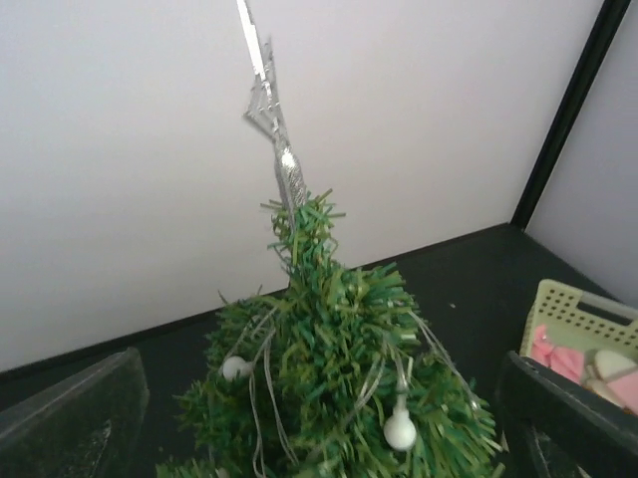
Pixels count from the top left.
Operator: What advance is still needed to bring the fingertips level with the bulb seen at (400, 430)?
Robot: That'd be 6.2 centimeters.
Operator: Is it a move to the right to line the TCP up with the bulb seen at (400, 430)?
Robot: yes
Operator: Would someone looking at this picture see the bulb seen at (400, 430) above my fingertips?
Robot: No.
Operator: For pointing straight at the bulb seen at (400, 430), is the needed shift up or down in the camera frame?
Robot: Head down to aim at the bulb seen at (400, 430).
